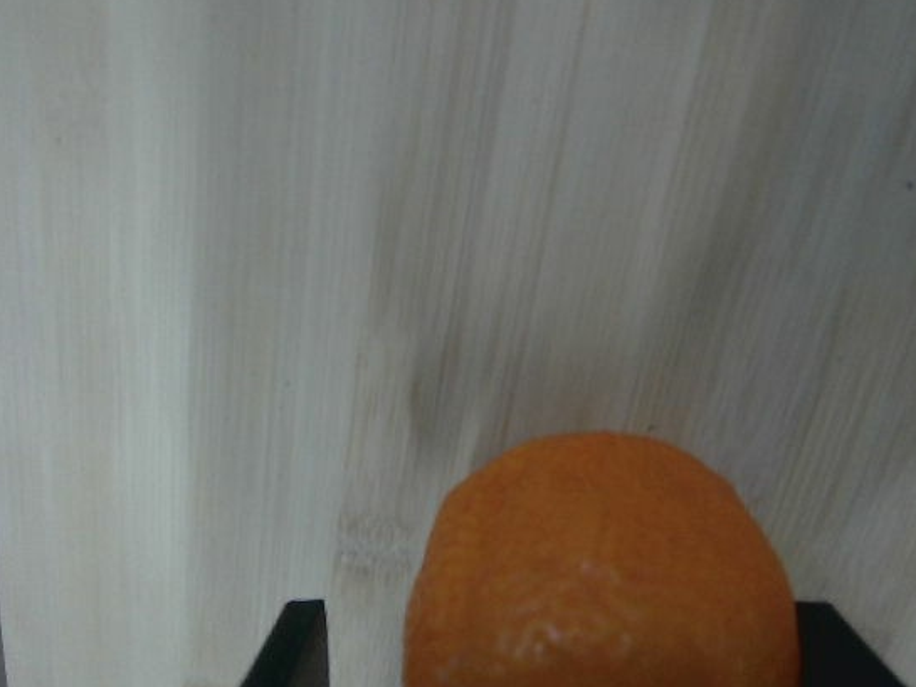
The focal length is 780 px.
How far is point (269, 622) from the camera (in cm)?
20.5
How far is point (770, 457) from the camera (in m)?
0.170
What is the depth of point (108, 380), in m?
0.185
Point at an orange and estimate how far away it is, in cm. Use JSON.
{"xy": [600, 618], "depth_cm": 11.9}
